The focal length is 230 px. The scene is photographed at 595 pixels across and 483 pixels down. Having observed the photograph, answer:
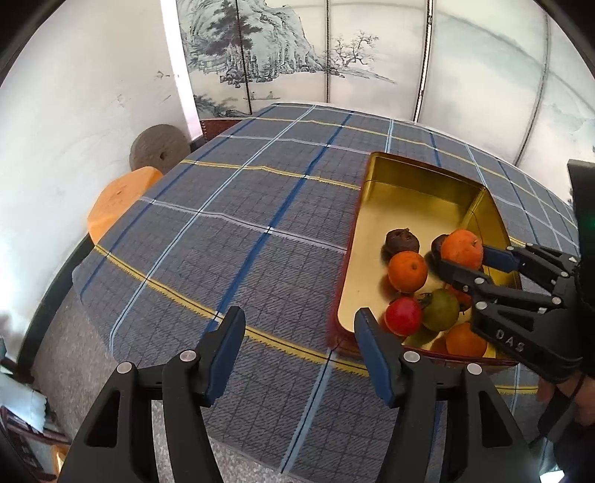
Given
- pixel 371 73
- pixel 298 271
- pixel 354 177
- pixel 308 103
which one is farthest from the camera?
pixel 371 73

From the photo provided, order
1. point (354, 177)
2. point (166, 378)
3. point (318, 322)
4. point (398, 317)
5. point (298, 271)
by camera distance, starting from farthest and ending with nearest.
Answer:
1. point (354, 177)
2. point (298, 271)
3. point (318, 322)
4. point (398, 317)
5. point (166, 378)

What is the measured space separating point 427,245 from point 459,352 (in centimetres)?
12.9

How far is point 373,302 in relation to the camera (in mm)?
192

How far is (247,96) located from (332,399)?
1465 millimetres

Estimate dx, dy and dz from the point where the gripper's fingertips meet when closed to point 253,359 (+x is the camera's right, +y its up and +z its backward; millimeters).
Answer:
(-35, -51, -35)

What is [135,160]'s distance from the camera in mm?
1055

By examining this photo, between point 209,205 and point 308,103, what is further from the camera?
point 308,103

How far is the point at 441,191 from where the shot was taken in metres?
0.263

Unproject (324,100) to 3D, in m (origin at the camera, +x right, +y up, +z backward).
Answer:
(0.137, 0.781, -0.986)

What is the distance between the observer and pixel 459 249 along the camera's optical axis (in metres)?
0.150

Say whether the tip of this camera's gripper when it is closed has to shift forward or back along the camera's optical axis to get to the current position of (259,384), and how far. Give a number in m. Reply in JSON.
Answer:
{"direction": "forward", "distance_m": 0.023}

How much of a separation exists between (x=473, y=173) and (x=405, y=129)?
0.626ft

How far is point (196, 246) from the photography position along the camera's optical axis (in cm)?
23.9

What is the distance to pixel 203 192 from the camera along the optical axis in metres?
0.300

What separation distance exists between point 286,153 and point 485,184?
37.7 centimetres

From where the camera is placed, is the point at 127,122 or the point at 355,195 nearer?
the point at 355,195

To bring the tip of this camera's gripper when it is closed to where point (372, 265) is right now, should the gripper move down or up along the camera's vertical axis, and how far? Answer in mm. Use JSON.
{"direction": "up", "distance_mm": 21}

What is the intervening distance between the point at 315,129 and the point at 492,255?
15.56 inches

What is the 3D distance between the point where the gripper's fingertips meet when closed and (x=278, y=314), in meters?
0.064

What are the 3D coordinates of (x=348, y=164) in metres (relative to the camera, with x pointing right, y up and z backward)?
(0.077, 0.134, -0.328)

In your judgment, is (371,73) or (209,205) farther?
(371,73)

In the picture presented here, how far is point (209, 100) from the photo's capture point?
1.219 m

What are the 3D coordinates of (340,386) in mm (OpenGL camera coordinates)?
(32, -103, -150)

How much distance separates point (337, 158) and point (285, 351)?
0.293 metres

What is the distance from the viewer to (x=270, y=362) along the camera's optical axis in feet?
0.539

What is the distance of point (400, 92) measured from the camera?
683 mm
